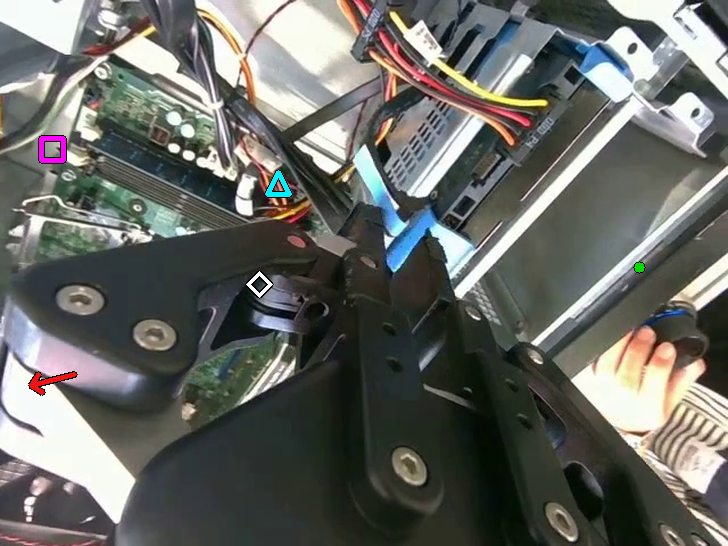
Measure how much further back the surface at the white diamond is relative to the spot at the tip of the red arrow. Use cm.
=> The depth of the surface at the white diamond exceeds that of the spot at the tip of the red arrow by 3.6cm.
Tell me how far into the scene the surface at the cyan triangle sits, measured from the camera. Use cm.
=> Seen from the camera, the surface at the cyan triangle lies at a depth of 24.6cm.
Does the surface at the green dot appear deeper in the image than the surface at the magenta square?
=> no
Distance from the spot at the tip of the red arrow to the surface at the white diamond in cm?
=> Straight-line distance, the surface at the white diamond to the spot at the tip of the red arrow: 4.6cm.
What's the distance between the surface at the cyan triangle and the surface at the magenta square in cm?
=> The estimated distance from the surface at the magenta square to the surface at the cyan triangle is 15.6cm.
